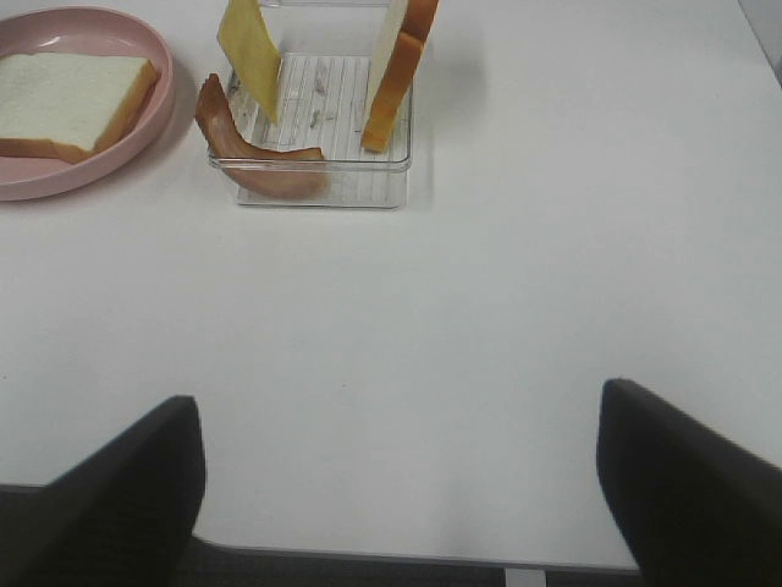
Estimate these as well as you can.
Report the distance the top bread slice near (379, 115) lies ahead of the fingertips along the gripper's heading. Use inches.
13.5

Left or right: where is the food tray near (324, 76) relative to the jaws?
left

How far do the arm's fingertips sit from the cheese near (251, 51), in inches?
16.1

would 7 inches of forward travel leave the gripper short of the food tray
Yes.

